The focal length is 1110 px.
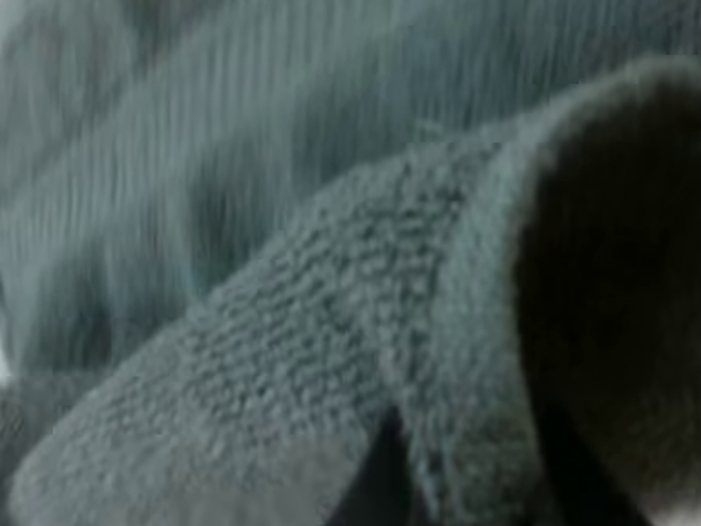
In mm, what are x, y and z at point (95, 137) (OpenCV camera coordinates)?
(-64, -32, 286)

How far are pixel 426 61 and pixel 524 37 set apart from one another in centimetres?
2.3

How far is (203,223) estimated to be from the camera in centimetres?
25.7

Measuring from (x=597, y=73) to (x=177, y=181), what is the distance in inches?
4.65

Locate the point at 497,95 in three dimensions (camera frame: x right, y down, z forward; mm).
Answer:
(25, -29, 189)

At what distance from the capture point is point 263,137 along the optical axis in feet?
0.77

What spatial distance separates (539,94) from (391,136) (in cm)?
3.6

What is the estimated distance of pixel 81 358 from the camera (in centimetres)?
31.3

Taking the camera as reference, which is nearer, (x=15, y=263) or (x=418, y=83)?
(x=418, y=83)

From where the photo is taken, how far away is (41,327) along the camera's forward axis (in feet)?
1.06

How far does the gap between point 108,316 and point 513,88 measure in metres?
0.15

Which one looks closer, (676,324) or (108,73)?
(676,324)

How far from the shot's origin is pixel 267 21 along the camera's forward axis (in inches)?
8.97

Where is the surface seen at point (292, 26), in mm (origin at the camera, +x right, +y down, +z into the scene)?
(-11, -47, 222)

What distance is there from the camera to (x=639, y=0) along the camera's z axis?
165 millimetres

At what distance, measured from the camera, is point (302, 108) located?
0.23m

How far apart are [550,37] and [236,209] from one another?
0.309ft

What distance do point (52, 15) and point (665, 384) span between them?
19.3 centimetres

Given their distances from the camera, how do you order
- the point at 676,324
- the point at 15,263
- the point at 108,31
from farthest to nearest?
the point at 15,263 > the point at 108,31 > the point at 676,324

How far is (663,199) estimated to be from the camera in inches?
5.97

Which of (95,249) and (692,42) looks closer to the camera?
(692,42)

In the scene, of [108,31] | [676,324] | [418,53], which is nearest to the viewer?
[676,324]

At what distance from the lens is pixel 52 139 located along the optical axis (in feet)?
0.99
